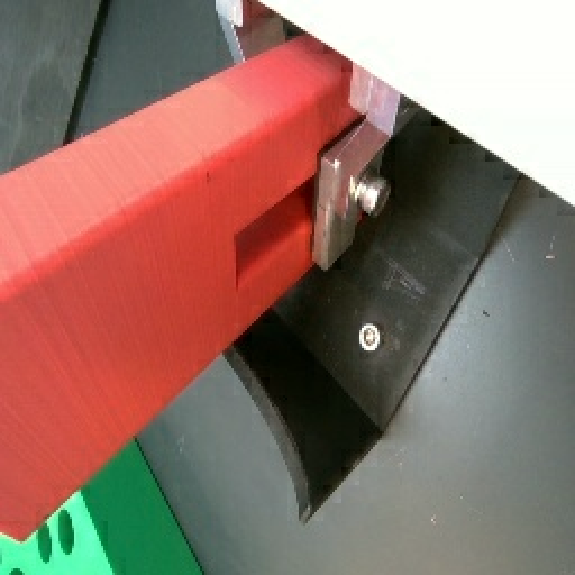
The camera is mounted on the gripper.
Prompt: Say whether pixel <533, 203> sits closer to the lens than pixel <102, 391> does. Return a boolean.
Response: False

Prompt: Give the depth of pixel <299, 52> relative to the camera. Measure in mm.
Response: Approx. 117 mm.

Prompt: Any idea how far pixel <72, 445> is from pixel <533, 203>, in mm?
Response: Approx. 171 mm.

Prompt: Say which is nearer to the lens: pixel <57, 257> or pixel <77, 68>.
Response: Pixel <57, 257>.

Prompt: Depth of pixel <72, 445> from the viewer, in mm?
Response: Approx. 93 mm.

